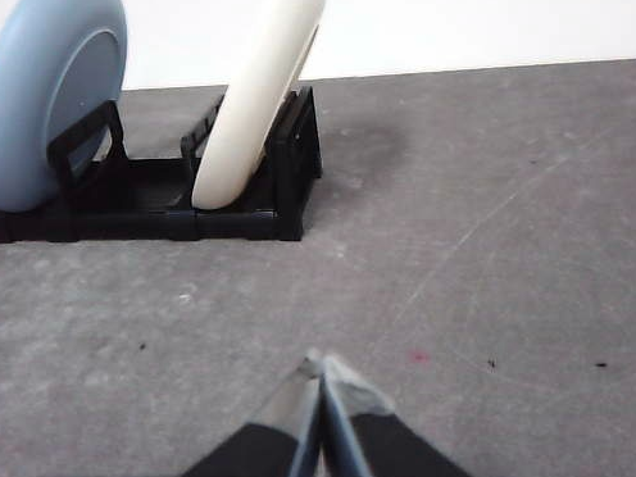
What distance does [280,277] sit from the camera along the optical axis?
0.38 metres

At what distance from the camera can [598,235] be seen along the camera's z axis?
0.38m

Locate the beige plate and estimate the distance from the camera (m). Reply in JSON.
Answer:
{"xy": [268, 75], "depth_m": 0.337}

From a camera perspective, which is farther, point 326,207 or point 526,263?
point 326,207

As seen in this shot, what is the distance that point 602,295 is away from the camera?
32.7 cm

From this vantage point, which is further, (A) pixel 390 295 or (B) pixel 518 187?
(B) pixel 518 187

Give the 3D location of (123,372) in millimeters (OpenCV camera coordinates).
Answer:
(-106, 73, 314)

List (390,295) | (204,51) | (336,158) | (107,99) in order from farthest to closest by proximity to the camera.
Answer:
1. (204,51)
2. (336,158)
3. (107,99)
4. (390,295)

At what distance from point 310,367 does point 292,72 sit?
0.27 m

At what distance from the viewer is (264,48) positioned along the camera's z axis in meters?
0.33

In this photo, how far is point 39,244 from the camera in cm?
44.9

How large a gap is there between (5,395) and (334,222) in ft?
0.78

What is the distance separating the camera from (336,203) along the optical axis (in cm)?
45.9

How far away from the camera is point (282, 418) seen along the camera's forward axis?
0.10m

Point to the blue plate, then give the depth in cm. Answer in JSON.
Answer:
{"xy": [45, 81], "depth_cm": 37.6}

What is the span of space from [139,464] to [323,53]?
584 millimetres

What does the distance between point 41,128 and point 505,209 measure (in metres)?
0.33

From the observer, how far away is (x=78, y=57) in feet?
1.32

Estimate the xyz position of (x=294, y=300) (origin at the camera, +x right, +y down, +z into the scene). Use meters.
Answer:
(-0.015, 0.038, 0.354)
